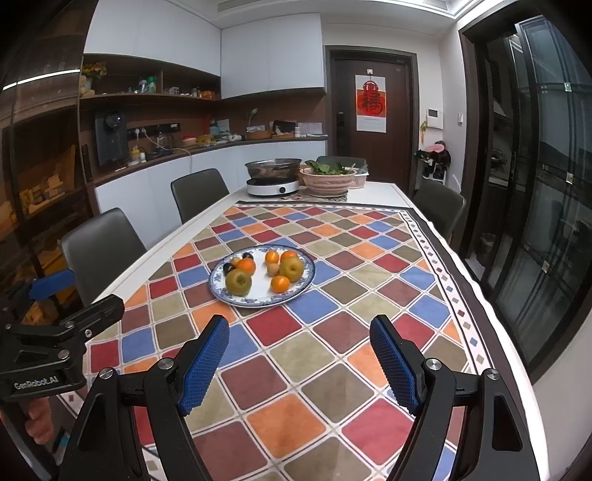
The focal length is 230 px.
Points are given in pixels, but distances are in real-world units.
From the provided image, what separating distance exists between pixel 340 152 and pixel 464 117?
139.8cm

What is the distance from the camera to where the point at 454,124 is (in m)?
1.500

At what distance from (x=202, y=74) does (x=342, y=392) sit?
2.361m

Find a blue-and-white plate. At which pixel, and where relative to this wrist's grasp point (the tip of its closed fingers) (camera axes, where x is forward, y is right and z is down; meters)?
(307,276), offset (0.308, 0.014, 0.004)

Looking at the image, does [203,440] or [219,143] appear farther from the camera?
[219,143]

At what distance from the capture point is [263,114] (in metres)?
2.045

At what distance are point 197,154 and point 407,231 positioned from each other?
1511mm

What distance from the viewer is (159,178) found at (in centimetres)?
111.9

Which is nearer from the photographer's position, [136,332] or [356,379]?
[356,379]

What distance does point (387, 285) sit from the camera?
1.383 ft

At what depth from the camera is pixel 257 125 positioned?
6.936ft

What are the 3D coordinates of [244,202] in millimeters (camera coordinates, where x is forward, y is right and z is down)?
(933, -233, -224)

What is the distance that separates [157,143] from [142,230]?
0.853m

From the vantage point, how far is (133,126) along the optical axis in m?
1.148

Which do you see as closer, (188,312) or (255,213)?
(188,312)

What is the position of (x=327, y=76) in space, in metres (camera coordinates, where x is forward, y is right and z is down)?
(1.664, 0.265, -1.685)

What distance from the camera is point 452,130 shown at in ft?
5.139

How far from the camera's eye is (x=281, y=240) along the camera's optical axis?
0.599 meters
